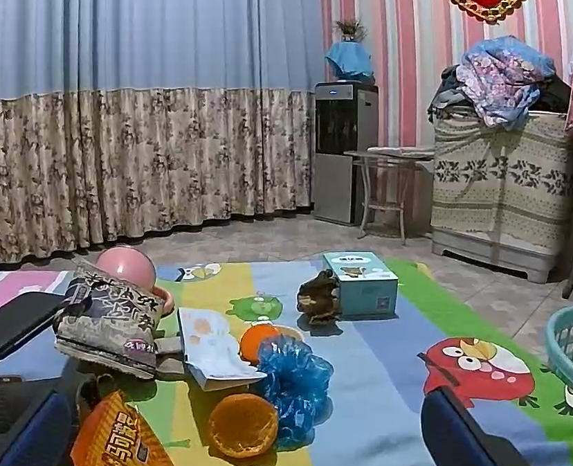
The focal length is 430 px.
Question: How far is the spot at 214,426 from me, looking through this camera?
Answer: The camera is 1 ft from the spot at 214,426.

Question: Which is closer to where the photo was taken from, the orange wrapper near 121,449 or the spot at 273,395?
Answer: The closer one is the orange wrapper near 121,449.

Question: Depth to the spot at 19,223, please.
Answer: 7 ft from the camera.

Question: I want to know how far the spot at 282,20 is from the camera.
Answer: The camera is 10 ft from the spot at 282,20.

